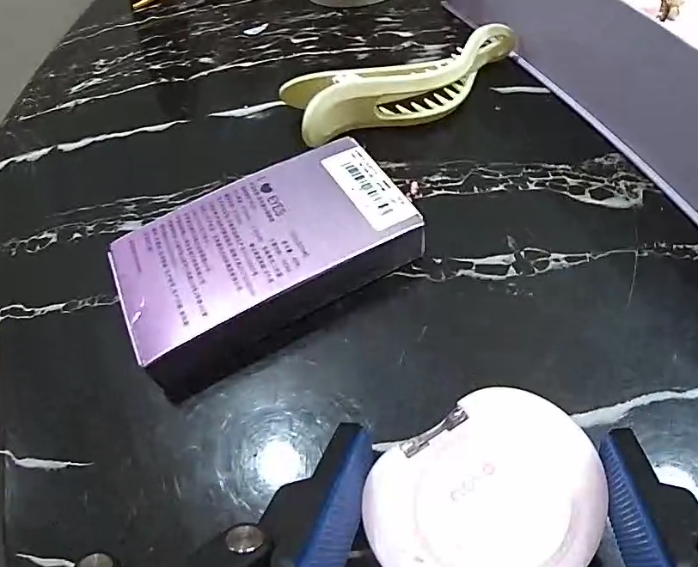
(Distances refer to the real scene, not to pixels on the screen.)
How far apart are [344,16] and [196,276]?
0.193m

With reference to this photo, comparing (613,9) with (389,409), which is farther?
(613,9)

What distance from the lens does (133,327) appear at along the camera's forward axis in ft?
0.458

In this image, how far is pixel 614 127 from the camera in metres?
0.186

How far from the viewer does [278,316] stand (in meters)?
0.148

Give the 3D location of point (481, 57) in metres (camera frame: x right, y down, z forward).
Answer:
(0.054, -0.100, 0.210)

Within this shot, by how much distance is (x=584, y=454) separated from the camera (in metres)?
0.104

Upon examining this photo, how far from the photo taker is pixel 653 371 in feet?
0.426

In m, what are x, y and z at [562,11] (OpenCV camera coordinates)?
(0.082, -0.115, 0.185)

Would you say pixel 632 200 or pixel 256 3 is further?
pixel 256 3

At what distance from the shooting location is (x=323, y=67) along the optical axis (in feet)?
0.777

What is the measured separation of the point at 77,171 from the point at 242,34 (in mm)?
119

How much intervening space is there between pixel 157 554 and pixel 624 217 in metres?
0.181

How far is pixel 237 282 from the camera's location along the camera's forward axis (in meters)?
0.144

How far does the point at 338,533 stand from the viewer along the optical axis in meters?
0.094

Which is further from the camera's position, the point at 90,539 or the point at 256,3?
the point at 256,3

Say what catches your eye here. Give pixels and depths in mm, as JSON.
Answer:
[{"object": "round pink compact", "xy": [482, 530], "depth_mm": 98}, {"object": "black marble table", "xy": [568, 268], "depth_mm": 155}, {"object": "cream hair clip", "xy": [388, 93], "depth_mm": 189}, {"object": "purple carton", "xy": [265, 261], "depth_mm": 147}]
